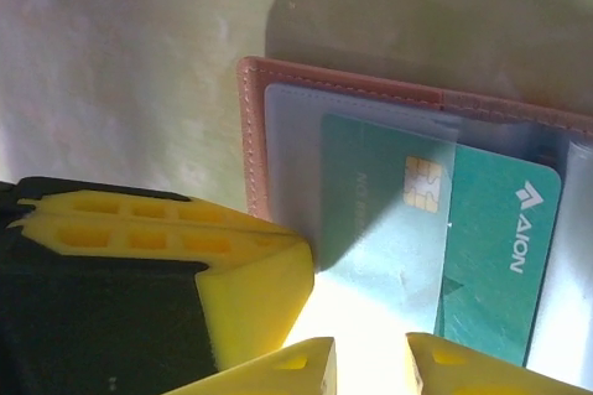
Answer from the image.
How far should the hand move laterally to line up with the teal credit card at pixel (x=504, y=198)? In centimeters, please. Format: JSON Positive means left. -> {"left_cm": -2.5}
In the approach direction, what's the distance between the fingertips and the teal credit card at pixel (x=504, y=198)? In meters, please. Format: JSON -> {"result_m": 0.011}
